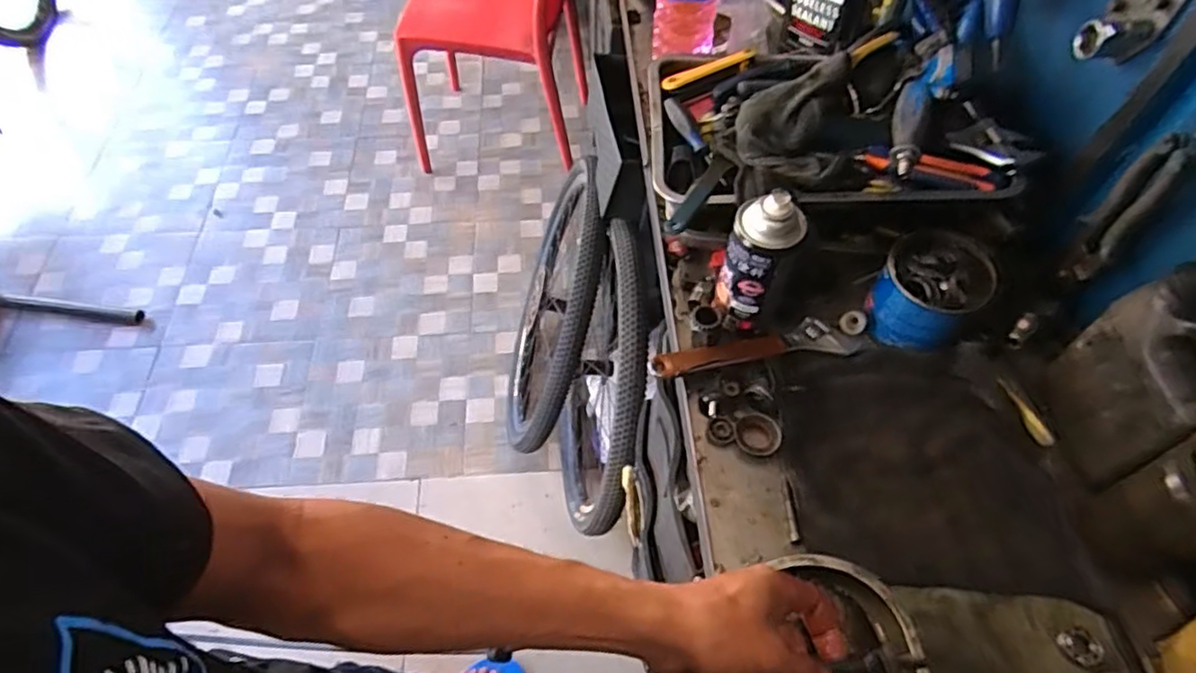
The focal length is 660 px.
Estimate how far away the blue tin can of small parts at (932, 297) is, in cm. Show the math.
Edges: (869, 291), (996, 291)
Physical size parallel to the image plane: about 13.4 cm
Size in the image = 996 - 869 = 127 px
Depth = focal length * physical size / size in the image = 660 * 13.4 / 127 = 69.6 cm
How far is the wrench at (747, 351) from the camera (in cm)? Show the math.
Edges: (649, 365), (866, 337)
Physical size parallel to the image plane: about 23.1 cm
Size in the image = sqrt((866 - 649)^2 + (365 - 337)^2) = 219 px
Depth = focal length * physical size / size in the image = 660 * 23.1 / 219 = 69.6 cm
